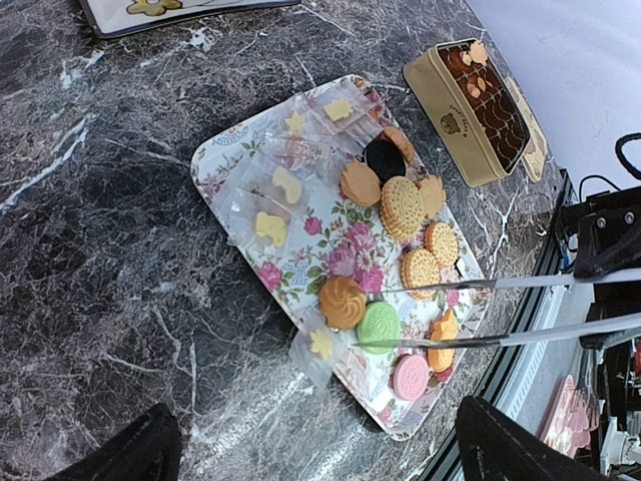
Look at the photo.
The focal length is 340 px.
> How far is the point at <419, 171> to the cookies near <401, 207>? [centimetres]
6.7 cm.
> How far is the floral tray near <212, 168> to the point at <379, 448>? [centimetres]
27.0 cm.
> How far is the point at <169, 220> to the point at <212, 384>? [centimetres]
11.1 cm.
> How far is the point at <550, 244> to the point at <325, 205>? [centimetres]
52.3 cm.
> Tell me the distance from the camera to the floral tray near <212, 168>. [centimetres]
22.3 cm.
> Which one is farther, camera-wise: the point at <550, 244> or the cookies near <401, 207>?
The point at <550, 244>.
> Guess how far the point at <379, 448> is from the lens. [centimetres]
26.6 cm.
